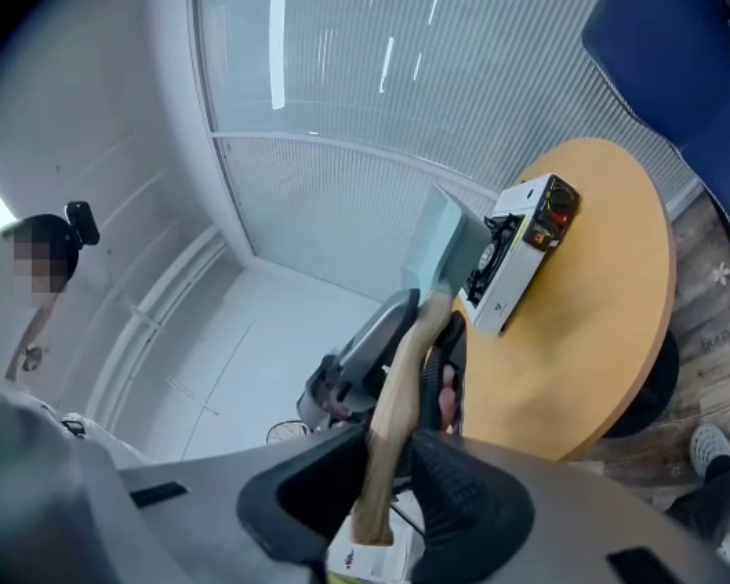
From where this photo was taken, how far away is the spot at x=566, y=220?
27 centimetres
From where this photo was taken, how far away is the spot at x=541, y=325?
27 centimetres
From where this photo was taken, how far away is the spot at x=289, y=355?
150 centimetres
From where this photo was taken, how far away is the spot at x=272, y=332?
162 centimetres
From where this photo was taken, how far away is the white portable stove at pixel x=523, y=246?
31 centimetres
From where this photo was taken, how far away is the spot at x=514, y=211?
37 centimetres
